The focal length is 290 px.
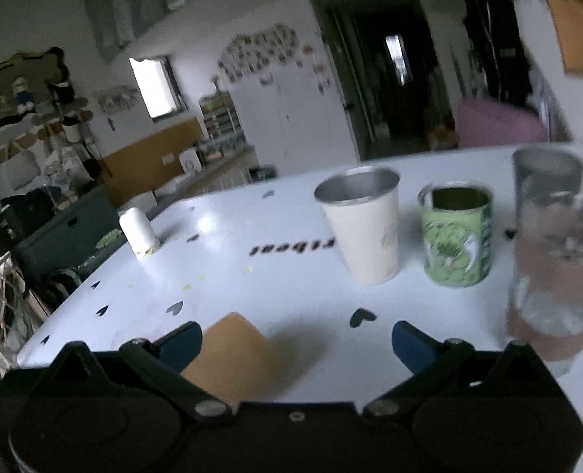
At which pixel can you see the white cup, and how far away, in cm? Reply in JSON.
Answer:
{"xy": [362, 229], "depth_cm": 24.9}

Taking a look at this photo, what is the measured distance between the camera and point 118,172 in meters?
2.142

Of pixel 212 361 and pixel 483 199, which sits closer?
pixel 212 361

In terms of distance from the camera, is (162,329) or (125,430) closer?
(125,430)

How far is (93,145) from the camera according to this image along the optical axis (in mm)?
1903

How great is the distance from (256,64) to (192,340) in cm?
302.7

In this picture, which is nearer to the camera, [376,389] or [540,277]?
[540,277]

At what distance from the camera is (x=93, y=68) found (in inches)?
71.90

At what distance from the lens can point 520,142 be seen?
1.985ft

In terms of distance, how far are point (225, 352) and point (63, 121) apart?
2.428m

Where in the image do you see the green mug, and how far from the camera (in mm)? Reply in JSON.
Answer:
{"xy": [457, 235], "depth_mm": 217}

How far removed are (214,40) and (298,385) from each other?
3.275 m

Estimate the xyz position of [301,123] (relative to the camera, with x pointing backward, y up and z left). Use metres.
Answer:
(-2.766, 1.119, -0.094)

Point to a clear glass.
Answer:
(558, 261)

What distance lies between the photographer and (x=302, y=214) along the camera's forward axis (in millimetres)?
494

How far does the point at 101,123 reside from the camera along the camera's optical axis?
77.57 inches

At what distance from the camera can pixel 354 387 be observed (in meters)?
0.196

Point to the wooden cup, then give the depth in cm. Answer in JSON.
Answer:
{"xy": [234, 352], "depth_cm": 18.6}

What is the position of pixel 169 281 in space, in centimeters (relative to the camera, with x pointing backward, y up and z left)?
(-43.8, -6.9, 19.5)

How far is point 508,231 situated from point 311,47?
269.5 cm

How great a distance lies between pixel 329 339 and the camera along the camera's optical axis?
0.807 feet

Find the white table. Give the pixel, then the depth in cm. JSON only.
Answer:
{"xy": [253, 292], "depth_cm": 34.3}
